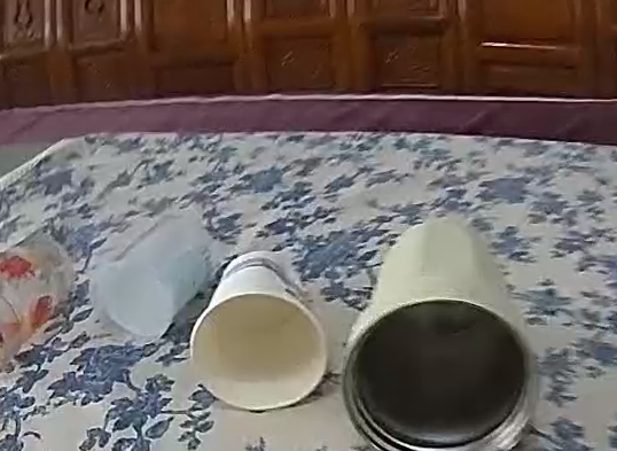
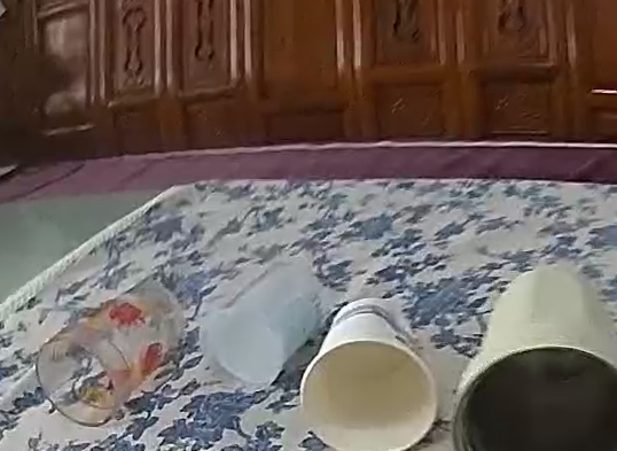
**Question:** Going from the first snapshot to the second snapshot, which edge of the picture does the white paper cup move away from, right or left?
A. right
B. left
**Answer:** B. left

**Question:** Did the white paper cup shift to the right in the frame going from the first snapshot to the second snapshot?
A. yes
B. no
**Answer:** A. yes

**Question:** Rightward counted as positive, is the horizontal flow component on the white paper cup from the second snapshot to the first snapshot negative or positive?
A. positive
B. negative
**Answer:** B. negative

